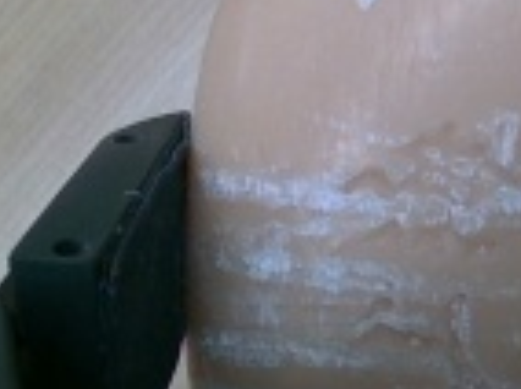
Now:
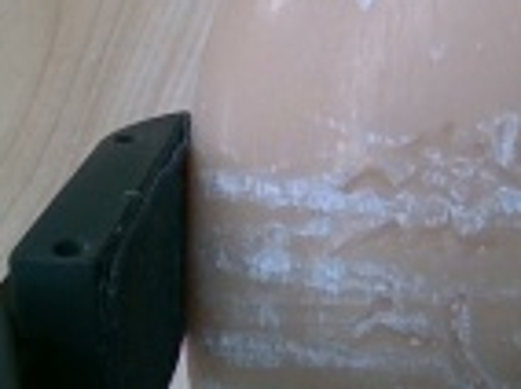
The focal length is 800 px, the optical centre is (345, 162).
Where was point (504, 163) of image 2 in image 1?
moved
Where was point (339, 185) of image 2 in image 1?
moved
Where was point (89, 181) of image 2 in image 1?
on the gripper
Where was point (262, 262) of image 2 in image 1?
moved
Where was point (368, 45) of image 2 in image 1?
moved
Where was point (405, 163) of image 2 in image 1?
moved
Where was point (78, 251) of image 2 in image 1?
on the gripper
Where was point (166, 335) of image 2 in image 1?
on the gripper
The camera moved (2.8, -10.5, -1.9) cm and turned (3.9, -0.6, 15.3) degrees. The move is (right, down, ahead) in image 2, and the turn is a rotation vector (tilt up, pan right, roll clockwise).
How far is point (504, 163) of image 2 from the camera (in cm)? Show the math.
Same point in image 1: it moved, so can't triangulate
Depth ≈ 7.4 cm
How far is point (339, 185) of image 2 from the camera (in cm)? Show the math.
Same point in image 1: it moved, so can't triangulate
Depth ≈ 7.5 cm
